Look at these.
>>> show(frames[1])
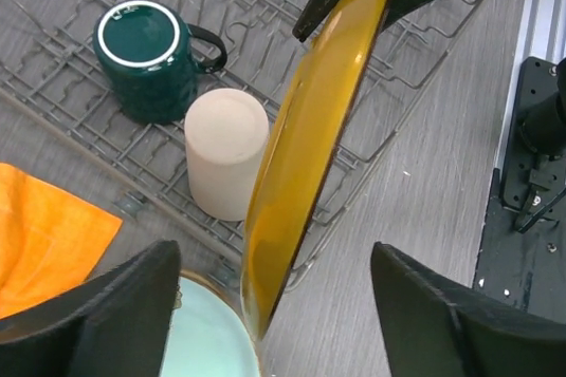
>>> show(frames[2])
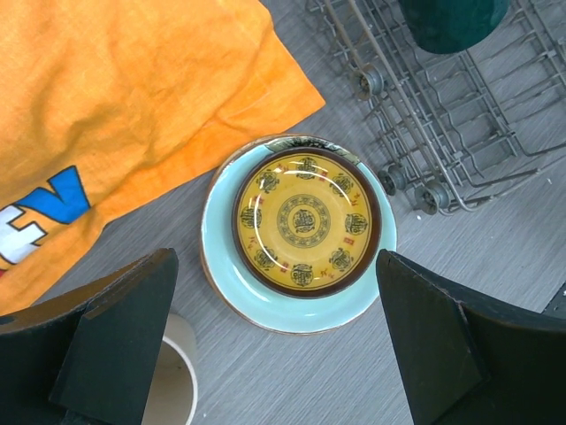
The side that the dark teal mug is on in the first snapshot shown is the left.
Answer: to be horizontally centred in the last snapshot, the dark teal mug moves left.
